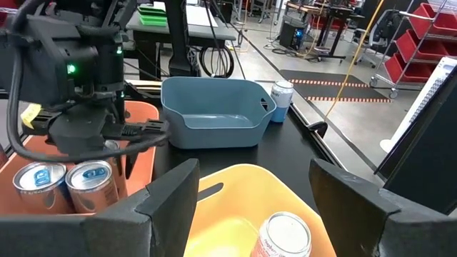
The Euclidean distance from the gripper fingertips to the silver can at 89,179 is 26.3 centimetres.
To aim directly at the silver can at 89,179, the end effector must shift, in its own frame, down.
